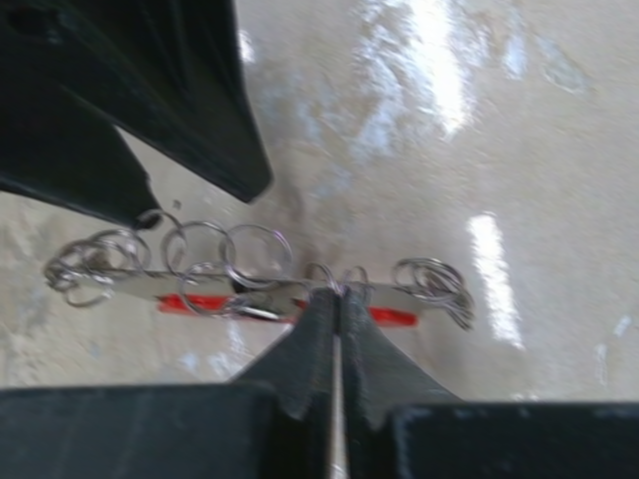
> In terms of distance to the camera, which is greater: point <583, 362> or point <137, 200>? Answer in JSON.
{"value": "point <583, 362>"}
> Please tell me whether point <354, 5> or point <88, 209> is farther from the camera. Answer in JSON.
{"value": "point <354, 5>"}
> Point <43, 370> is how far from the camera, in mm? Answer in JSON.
{"value_mm": 277}
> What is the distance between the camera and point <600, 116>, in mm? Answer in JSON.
{"value_mm": 222}
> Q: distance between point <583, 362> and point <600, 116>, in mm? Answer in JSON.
{"value_mm": 109}
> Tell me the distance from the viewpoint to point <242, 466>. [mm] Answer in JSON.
{"value_mm": 32}
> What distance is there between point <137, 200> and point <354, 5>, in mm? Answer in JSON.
{"value_mm": 150}
